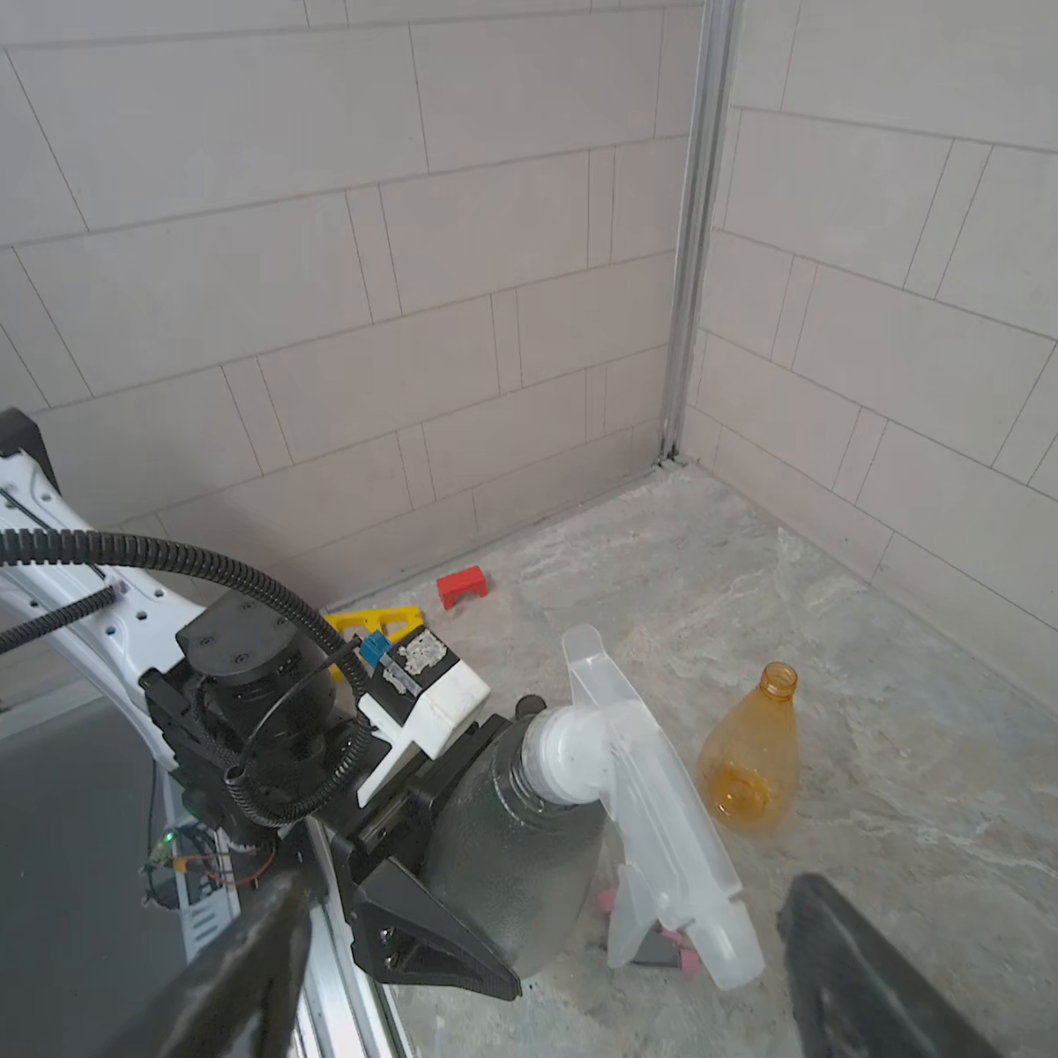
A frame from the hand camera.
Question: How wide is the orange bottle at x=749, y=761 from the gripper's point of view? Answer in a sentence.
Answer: A grasp on the orange bottle at x=749, y=761 requires a jaw opening of about 9.0cm.

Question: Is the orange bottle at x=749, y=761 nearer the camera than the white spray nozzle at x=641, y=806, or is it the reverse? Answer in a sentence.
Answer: Of the white spray nozzle at x=641, y=806 and the orange bottle at x=749, y=761, the one nearer the lens is the white spray nozzle.

